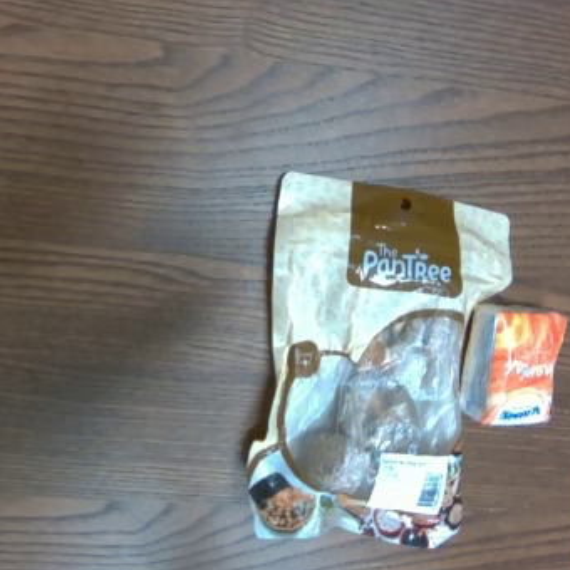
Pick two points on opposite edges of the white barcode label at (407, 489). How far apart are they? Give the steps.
True size ≈ 3.5 cm
Opposite edges: (405, 510), (412, 455)
Size in pixels = √((412 − 405)² + (510 − 455)²) = 55 px
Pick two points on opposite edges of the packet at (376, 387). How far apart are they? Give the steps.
True size ≈ 21.3 cm
Opposite edges: (360, 532), (400, 190)
Size in pixels = √((400 − 360)² + (532 − 190)²) = 344 px
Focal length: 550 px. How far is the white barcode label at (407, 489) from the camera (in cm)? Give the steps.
Distance = focal length × true size ÷ size in pixels = 550 × 3.5 ÷ 55 = 35.0 cm
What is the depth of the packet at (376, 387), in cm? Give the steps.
Distance = focal length × true size ÷ size in pixels = 550 × 21.3 ÷ 344 = 34.1 cm
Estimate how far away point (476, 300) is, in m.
0.34
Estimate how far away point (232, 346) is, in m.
0.34
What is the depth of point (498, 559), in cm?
38.8
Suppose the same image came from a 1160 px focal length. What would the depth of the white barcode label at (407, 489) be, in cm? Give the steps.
Distance = focal length × true size ÷ size in pixels = 1160 × 3.5 ÷ 55 = 73.8 cm
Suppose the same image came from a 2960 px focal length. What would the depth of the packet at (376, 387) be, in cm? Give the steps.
Distance = focal length × true size ÷ size in pixels = 2960 × 21.3 ÷ 344 = 183.3 cm
